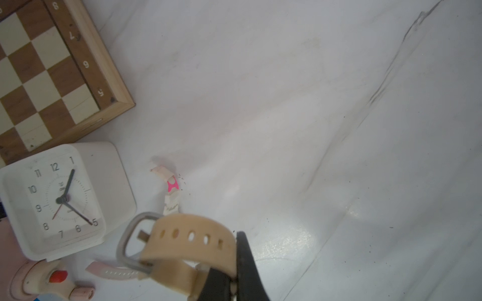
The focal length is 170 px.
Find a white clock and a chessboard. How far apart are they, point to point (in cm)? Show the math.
White clock: at (67, 199), depth ≈ 15.0 cm
Chessboard: at (64, 92), depth ≈ 14.9 cm
Offset in the image plane ≈ 8.9 cm
Depth offset = 15.0 − 14.9 = 0.1 cm
Straight-line distance = √(offset in the image plane² + depth offset²) = √(8.9² + 0.1²) = 8.9 cm
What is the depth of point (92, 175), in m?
0.155
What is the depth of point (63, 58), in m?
0.147
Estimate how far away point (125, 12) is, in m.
0.169
